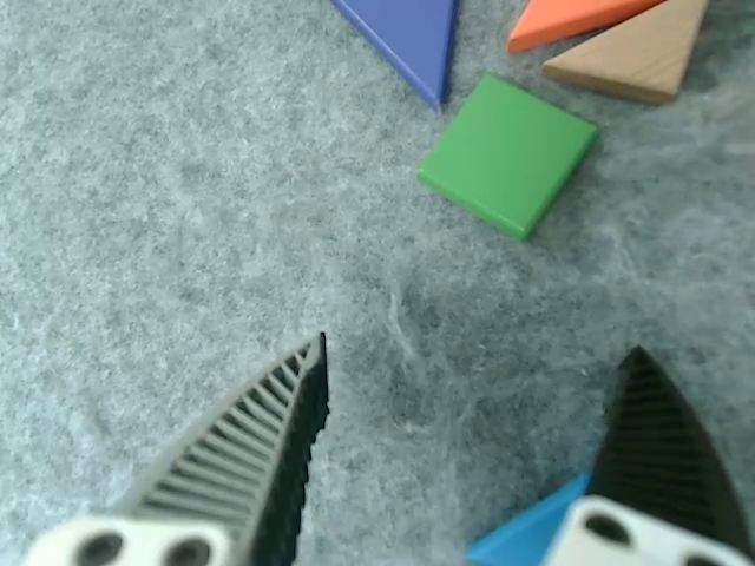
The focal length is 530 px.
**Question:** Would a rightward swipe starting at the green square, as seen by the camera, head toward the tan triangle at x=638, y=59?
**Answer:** yes

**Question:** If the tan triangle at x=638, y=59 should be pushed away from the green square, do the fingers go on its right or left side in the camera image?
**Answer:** left

